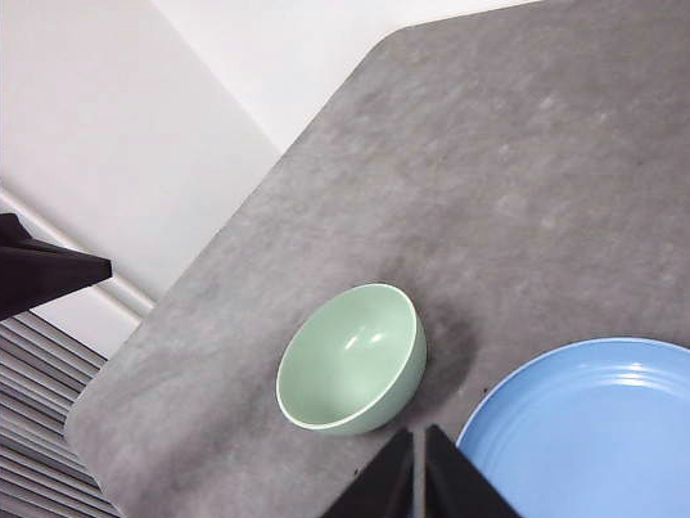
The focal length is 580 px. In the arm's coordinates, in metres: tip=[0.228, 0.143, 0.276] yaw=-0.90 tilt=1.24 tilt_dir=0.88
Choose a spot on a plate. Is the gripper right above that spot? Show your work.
Plate: pixel (637, 476)
Going straight down, the gripper lands: below the picture
Error right in the picture ≈ 0.006 m
Error up in the picture ≈ 0.111 m
Picture right, in the arm's axes = (cos(yaw), sin(yaw)) = (cos(-0.90), sin(-0.90)) = (0.622, -0.783)
Picture up, in the arm's axes = (-sin(yaw), cos(yaw)) = (0.783, 0.622)
Move = error right * picture right + error up * picture up = 0.006 * (0.622, -0.783) + 0.111 * (0.783, 0.622) = (0.091, 0.064) m
Target = tip + move = (0.228, 0.143) + (0.091, 0.064) = (0.319, 0.207) m
Distance to move = sqrt(0.091^2 + 0.064^2) = 0.111 m
Lined up (within 0.02 m)? 0.111 >= 0.02, so no
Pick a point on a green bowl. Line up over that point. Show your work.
Green bowl: pixel (351, 357)
Going straight down, the gripper lands: below the picture
Error right in the picture ≈ -0.207 m
Error up in the picture ≈ 0.287 m
Picture right, in the arm's axes = (cos(yaw), sin(yaw)) = (cos(-0.90), sin(-0.90)) = (0.622, -0.783)
Picture up, in the arm's axes = (-sin(yaw), cos(yaw)) = (0.783, 0.622)
Move = error right * picture right + error up * picture up = -0.207 * (0.622, -0.783) + 0.287 * (0.783, 0.622) = (0.096, 0.341) m
Target = tip + move = (0.228, 0.143) + (0.096, 0.341) = (0.324, 0.484) m
Distance to move = sqrt(0.096^2 + 0.341^2) = 0.354 m
Lined up already (within 0.02 m)? 0.354 >= 0.02, so no
